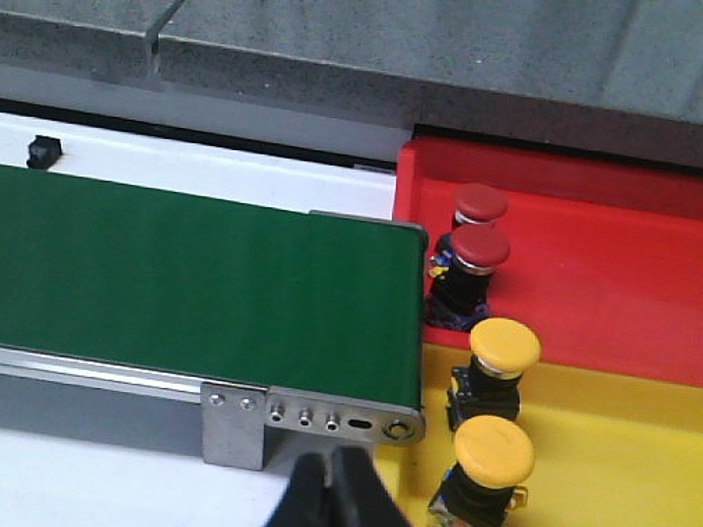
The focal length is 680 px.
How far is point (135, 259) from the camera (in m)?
0.398
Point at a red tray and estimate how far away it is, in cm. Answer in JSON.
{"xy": [639, 270], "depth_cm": 54.6}
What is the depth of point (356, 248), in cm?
42.5
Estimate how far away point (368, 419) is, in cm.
34.2
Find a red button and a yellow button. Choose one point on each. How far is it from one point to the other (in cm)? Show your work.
Red button: at (481, 202), depth: about 46.0 cm
Yellow button: at (493, 451), depth: about 31.8 cm
Offset in the image plane: about 14.2 cm
Depth offset = 46.0 - 31.8 = 14.2 cm
Distance = sqrt(offset in the image plane^2 + depth offset^2) = sqrt(14.2^2 + 14.2^2) = 20.1 cm
